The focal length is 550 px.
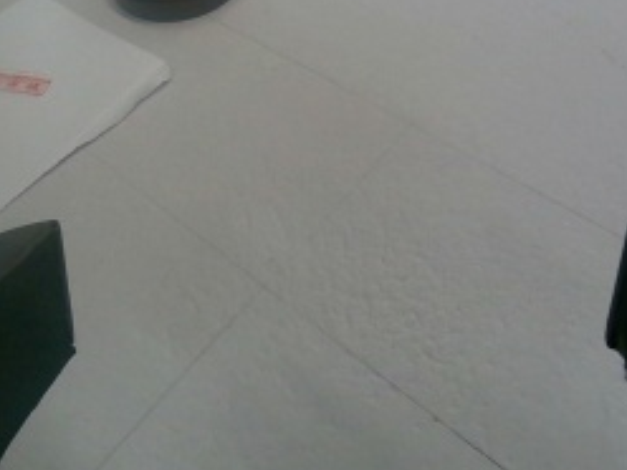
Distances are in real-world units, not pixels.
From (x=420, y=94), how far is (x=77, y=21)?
6.80 inches

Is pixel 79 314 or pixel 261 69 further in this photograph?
pixel 261 69

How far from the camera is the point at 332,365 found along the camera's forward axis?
0.580ft

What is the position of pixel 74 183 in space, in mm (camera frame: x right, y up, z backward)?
(-96, 21, -214)

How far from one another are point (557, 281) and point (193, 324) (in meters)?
0.123

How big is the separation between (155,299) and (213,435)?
1.99 inches

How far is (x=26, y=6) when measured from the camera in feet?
0.886

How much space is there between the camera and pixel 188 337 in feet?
0.598

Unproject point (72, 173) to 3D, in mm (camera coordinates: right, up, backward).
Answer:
(-98, 25, -217)

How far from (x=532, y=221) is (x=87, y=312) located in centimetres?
16.0

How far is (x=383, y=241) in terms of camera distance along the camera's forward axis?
198 millimetres

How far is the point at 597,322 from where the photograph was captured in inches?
7.15

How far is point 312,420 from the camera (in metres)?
0.169

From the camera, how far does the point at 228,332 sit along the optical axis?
0.183 meters

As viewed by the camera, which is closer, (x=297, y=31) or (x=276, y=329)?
(x=276, y=329)

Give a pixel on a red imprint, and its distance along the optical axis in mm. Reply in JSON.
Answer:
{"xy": [13, 84], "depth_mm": 242}

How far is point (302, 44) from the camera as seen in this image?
0.250m
